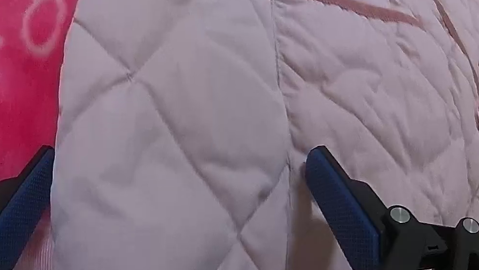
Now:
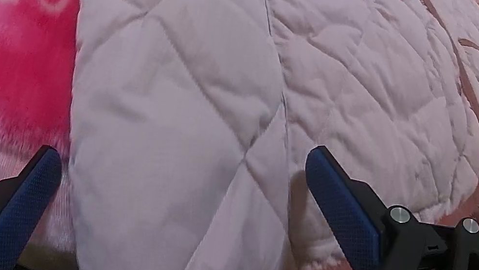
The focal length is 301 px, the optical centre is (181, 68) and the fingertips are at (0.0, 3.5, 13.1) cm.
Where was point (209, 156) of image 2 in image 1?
[196, 248]
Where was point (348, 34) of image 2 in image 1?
[366, 81]
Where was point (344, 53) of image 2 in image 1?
[360, 104]
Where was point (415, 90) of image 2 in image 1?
[433, 138]
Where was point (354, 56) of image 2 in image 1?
[370, 107]
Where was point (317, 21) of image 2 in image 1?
[332, 66]
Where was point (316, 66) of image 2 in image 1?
[328, 122]
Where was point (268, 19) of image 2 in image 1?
[276, 66]
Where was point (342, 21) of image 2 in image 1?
[360, 64]
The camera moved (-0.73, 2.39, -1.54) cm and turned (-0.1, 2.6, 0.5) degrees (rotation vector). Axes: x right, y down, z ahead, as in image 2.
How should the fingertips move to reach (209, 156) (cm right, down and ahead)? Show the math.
In image 1: (196, 248)
Lens distortion: too large to triangulate
Depth by eye ~ 9.3 cm
Right of the camera = (x - centre x) * depth / focal length = (209 - 181) * 9.3 / 301 = 0.9 cm
Down from the camera = (y - centre y) * depth / focal length = (156 - 68) * 9.3 / 301 = 2.7 cm
From the fingertips = (right, down, depth) - fingertips = (0.9, 2.7, 9.3) - (0.0, 3.5, 13.1) = (0.9, -0.8, -3.8) cm
Between the fingers? maybe
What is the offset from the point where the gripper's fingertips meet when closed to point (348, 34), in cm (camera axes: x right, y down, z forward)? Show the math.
In image 1: (366, 81)
Lens distortion: too large to triangulate
Depth by eye ~ 14.9 cm
Right of the camera ~ 9.4 cm
Down from the camera ~ -1.9 cm
From the fingertips = (right, down, depth) - fingertips = (9.4, -1.9, 14.9) - (0.0, 3.5, 13.1) = (9.4, -5.4, 1.8) cm
Between the fingers? no
